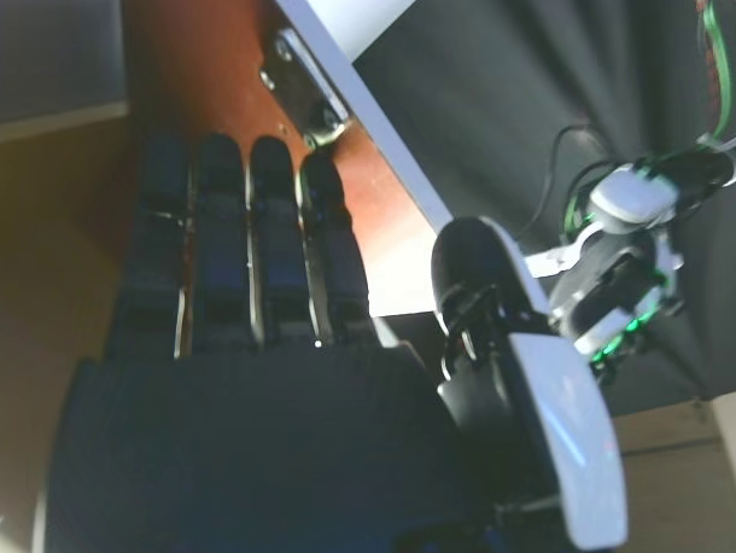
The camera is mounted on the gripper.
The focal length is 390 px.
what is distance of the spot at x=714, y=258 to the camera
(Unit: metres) 0.679
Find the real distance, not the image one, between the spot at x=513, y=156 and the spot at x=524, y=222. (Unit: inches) 5.1
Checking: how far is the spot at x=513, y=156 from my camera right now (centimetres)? 72.9
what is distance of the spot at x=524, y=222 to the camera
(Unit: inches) 30.1
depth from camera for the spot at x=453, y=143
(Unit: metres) 0.758
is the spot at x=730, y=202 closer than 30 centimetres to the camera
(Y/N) N.
